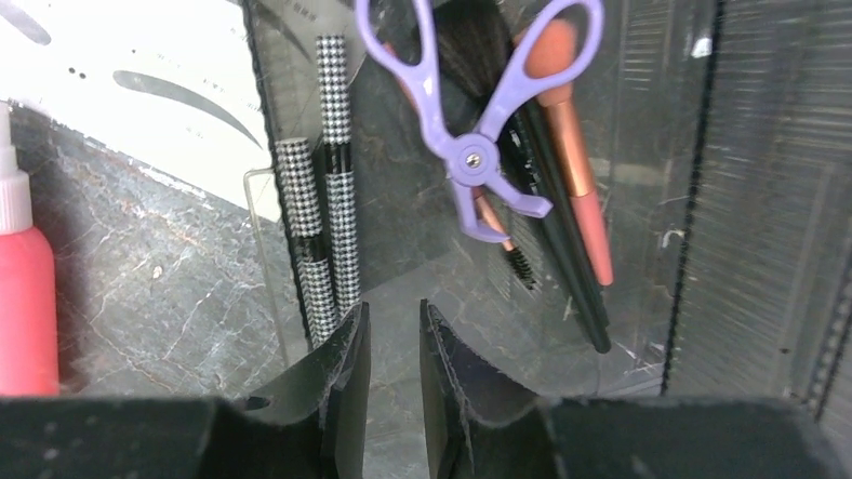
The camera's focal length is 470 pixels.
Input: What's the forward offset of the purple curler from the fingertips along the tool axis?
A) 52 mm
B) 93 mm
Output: A)
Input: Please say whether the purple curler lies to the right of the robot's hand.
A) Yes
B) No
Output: A)
